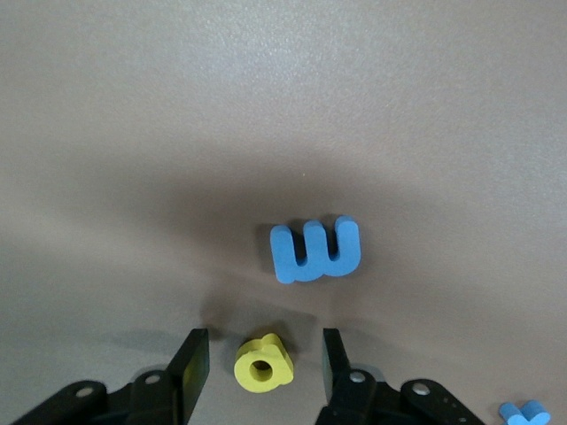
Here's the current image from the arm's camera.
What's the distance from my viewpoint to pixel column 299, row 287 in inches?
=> 6.1
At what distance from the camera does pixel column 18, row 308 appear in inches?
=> 5.9
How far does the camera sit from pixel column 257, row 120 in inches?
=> 5.2
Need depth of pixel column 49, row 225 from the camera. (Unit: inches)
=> 5.5
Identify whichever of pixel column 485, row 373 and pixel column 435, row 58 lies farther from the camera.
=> pixel column 485, row 373
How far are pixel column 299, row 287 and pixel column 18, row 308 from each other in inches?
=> 4.9
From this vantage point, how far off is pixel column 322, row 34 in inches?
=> 4.9
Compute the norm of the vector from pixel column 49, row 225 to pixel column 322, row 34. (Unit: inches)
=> 5.2
